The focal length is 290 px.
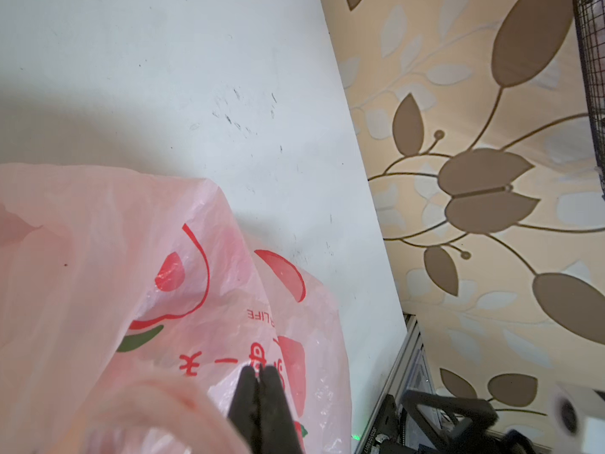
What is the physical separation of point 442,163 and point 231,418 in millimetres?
614

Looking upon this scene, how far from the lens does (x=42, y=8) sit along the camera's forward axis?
0.18 m

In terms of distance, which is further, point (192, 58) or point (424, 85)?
point (424, 85)

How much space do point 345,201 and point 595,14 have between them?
347 millimetres

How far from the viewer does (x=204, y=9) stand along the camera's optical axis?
309 mm

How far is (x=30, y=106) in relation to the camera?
174 millimetres

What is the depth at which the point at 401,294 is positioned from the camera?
73.4 centimetres

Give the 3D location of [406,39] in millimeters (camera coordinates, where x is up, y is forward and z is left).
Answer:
(322, 549, -185)

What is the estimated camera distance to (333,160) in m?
0.50

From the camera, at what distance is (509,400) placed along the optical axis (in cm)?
68.5

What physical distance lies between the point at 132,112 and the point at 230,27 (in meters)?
0.18

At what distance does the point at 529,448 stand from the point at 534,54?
1.603 feet

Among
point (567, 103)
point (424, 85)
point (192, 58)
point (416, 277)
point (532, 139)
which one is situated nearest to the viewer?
point (192, 58)

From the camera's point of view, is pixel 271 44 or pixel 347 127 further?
pixel 347 127

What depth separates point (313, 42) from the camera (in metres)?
0.49

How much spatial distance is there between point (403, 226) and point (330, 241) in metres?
0.28

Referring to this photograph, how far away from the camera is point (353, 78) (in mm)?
616

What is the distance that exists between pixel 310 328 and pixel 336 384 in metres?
0.06

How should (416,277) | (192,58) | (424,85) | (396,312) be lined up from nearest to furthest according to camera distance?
(192,58) < (424,85) < (396,312) < (416,277)

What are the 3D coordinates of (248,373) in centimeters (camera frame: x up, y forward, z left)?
(-4.2, 8.7, 1.7)

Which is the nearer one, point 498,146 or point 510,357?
point 498,146

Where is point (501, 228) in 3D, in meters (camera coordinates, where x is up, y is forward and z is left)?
(-0.001, 0.581, -0.359)

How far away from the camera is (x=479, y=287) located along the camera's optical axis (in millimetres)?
637
